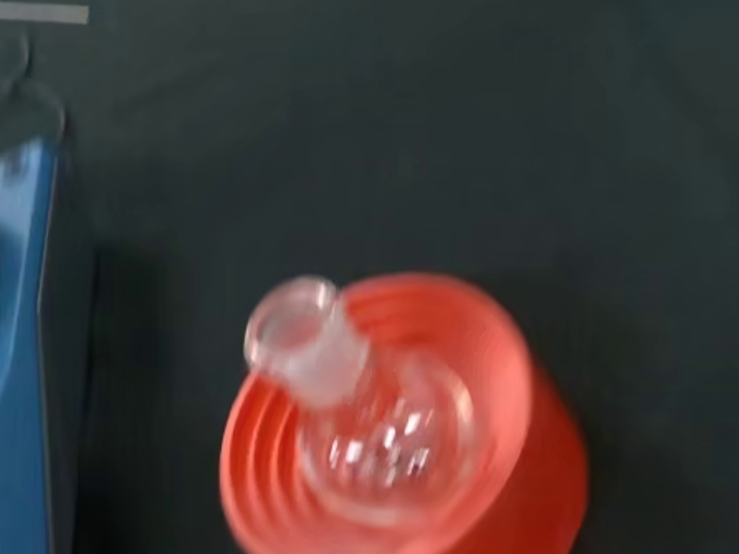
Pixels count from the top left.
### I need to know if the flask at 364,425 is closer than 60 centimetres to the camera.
Yes.

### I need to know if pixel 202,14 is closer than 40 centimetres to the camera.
No.

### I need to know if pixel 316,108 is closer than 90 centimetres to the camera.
Yes.

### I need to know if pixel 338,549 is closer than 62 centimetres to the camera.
Yes.

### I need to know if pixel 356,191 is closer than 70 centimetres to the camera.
Yes.

